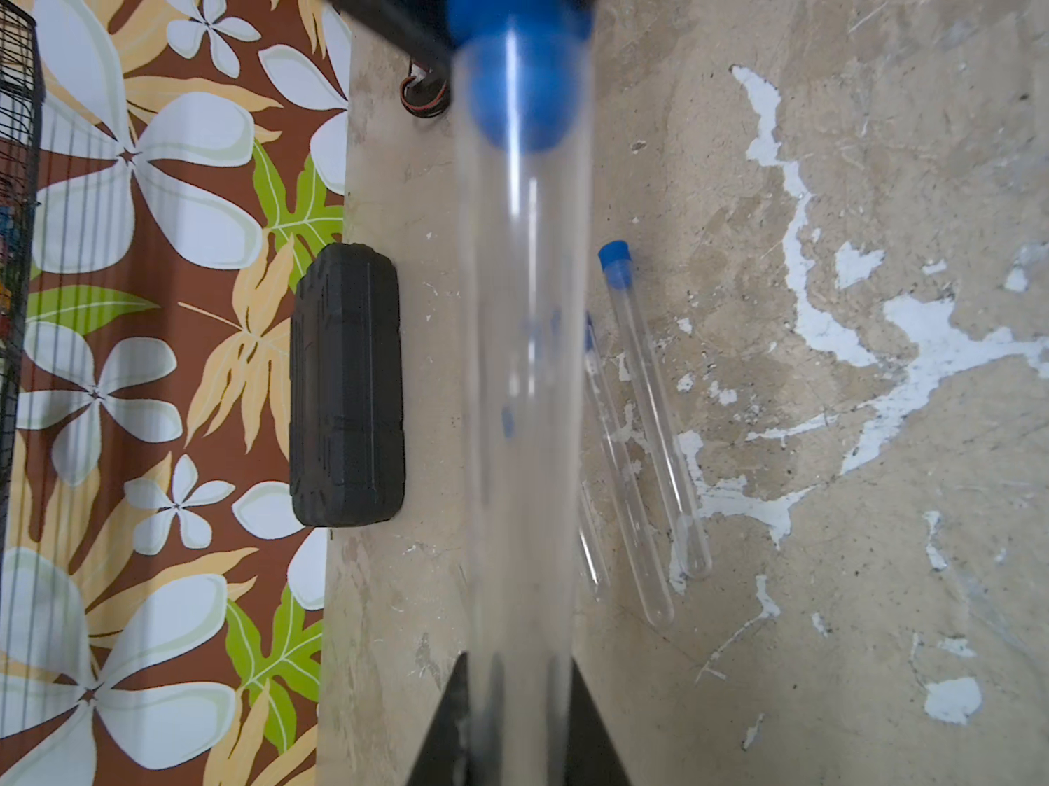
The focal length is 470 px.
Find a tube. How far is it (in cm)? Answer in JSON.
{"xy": [692, 555], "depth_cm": 22.0}
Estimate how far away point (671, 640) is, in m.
0.227
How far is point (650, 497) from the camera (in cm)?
23.9
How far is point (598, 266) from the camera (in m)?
0.274
